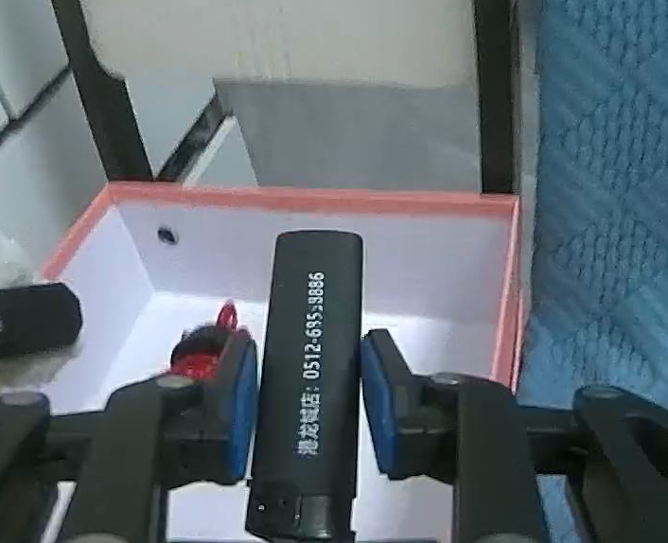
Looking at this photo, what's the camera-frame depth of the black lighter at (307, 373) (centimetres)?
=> around 14.9 centimetres
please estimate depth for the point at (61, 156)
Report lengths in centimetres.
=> around 69.5 centimetres
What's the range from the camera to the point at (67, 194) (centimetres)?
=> around 71.7 centimetres
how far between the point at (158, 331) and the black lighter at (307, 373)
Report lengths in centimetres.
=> around 44.5 centimetres
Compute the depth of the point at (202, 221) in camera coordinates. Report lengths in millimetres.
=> around 523 millimetres
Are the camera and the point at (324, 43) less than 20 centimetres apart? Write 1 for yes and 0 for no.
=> 0
